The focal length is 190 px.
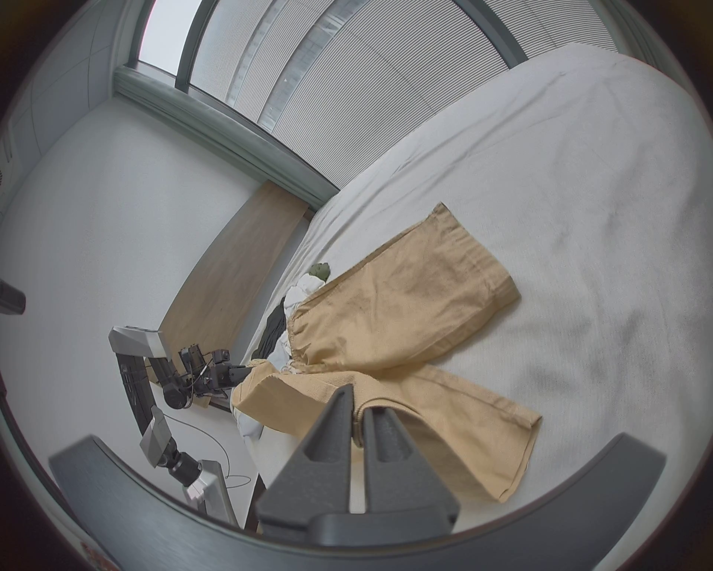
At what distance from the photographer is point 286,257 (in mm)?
1289

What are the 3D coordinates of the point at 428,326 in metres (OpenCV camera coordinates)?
(0.085, 0.047, 0.214)

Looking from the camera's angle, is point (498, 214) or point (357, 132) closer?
point (498, 214)

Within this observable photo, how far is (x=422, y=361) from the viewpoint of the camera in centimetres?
20.4

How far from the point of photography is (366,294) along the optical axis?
14.41 inches

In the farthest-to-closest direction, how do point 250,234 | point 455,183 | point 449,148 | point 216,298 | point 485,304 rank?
point 250,234 → point 216,298 → point 449,148 → point 455,183 → point 485,304

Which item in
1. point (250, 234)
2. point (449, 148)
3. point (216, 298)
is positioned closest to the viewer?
point (449, 148)

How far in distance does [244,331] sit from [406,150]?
3.877 ft

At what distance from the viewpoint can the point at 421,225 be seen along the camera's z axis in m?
0.341

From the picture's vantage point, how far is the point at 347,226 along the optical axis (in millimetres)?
674

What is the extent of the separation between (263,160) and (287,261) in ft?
2.398

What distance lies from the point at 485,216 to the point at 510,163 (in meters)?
0.128

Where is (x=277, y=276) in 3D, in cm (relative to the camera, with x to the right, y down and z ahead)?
(-51.0, -6.3, 119.5)

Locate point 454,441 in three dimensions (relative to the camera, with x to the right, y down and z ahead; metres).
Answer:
(0.090, 0.141, 0.133)

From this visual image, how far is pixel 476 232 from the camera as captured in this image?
23.9cm

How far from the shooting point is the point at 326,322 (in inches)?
16.64

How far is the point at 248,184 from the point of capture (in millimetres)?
1229

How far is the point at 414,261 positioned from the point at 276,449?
0.489m

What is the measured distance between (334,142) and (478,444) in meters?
1.454

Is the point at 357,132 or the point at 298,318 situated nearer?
the point at 298,318

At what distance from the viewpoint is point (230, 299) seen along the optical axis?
0.949m

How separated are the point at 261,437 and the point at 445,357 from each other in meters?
0.523

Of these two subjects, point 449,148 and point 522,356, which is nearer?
point 522,356
